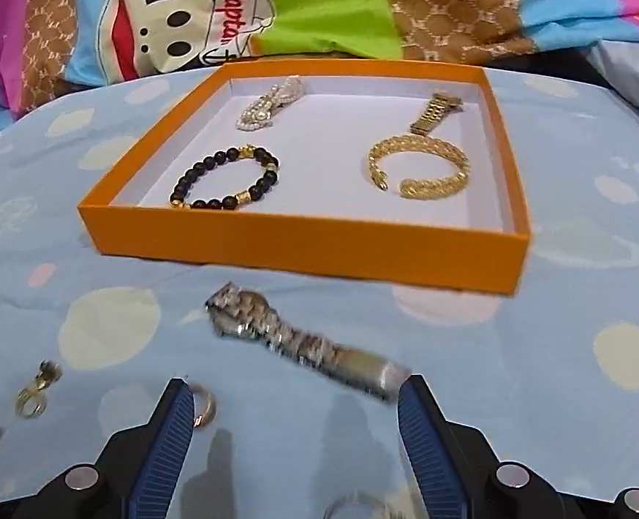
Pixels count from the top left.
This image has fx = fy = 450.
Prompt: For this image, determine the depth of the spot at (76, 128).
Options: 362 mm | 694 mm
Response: 362 mm

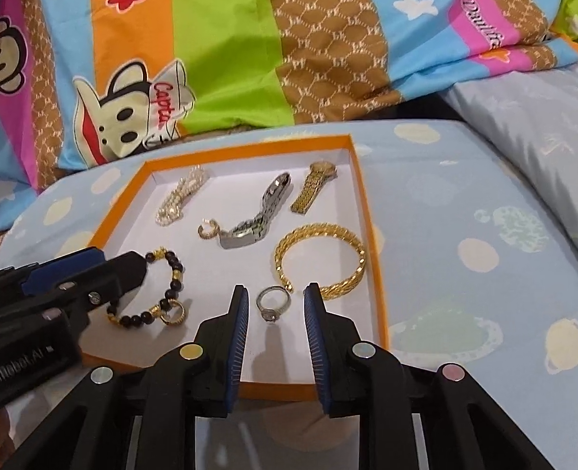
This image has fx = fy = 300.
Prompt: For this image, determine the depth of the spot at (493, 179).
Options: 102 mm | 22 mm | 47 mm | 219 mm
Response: 219 mm

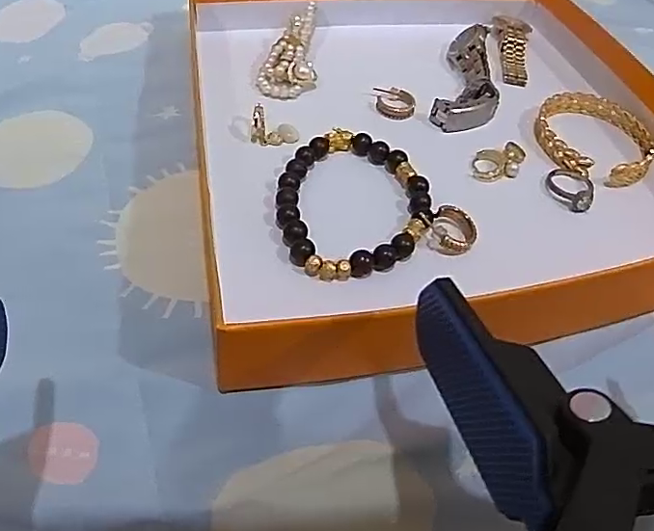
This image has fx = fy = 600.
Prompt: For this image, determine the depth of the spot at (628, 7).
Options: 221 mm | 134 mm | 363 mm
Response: 363 mm

